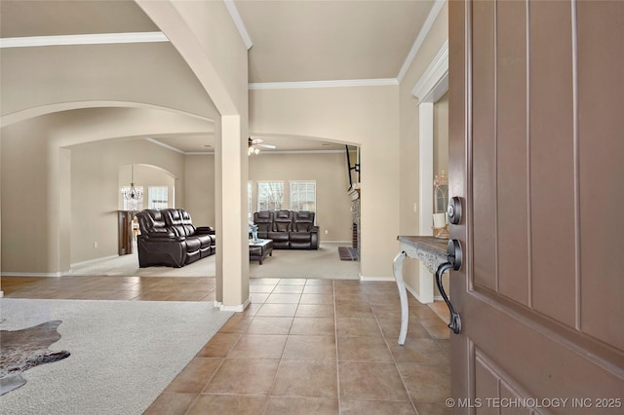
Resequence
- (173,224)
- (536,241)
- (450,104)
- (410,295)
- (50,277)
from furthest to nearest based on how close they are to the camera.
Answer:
1. (173,224)
2. (50,277)
3. (410,295)
4. (450,104)
5. (536,241)

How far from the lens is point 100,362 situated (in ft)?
6.95

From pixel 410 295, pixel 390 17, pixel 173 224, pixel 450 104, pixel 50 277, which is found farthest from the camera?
pixel 173 224

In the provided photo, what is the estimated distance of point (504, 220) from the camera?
0.62 meters

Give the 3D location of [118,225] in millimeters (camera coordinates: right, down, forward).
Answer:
(-4791, 447, 7062)

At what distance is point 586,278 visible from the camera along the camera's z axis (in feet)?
1.42

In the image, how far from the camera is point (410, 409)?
5.28 ft

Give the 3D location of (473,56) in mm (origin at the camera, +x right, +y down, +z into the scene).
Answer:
(419, -391, 741)

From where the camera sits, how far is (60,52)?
11.6 feet

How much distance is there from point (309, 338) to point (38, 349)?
2.23 meters

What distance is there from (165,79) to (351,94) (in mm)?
2603

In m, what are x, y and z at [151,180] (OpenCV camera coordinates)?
(-5.81, -0.97, 10.33)

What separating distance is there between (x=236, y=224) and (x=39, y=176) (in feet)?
14.4

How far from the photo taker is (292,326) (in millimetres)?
2729

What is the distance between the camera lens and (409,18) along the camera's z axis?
9.83 feet

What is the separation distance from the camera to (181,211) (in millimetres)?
7105

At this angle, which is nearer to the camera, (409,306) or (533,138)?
(533,138)

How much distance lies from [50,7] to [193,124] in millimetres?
1939

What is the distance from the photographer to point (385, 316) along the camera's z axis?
9.86 feet

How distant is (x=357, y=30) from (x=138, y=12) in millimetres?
2270

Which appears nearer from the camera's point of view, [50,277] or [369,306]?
[369,306]

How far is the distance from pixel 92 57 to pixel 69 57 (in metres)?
0.31

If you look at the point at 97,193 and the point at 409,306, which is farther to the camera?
the point at 97,193
